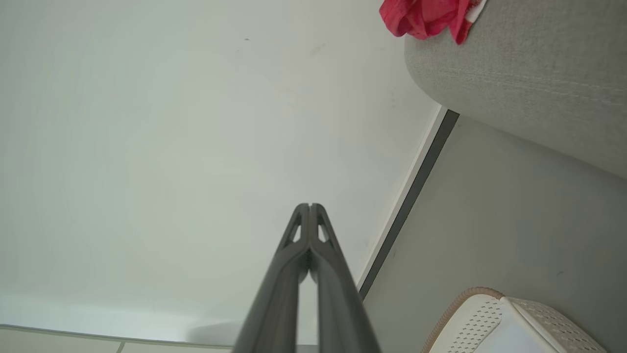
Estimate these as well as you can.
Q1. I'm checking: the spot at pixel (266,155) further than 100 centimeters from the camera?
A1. no

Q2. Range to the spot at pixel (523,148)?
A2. about 47.1 centimeters

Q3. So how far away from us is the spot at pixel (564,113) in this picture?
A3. about 16.0 centimeters

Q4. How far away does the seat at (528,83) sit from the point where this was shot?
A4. about 17.4 centimeters

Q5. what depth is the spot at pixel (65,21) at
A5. about 47.3 centimeters

